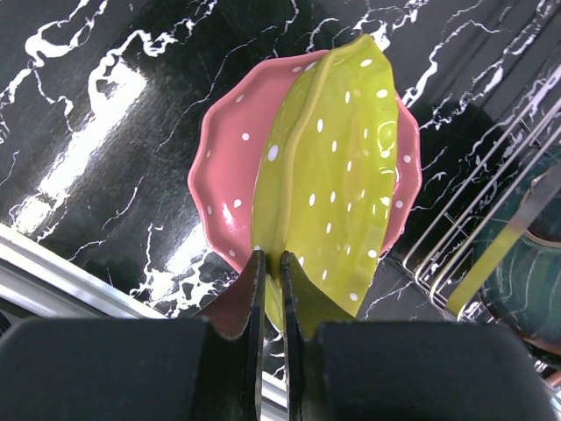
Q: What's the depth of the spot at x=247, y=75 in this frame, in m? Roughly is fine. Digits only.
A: 0.25
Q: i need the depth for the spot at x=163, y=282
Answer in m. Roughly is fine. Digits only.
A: 0.29
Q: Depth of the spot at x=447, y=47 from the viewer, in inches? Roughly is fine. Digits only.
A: 12
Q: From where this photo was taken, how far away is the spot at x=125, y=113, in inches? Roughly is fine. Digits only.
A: 10
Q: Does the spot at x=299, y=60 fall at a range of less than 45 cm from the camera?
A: yep
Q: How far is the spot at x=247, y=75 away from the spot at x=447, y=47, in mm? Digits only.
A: 184
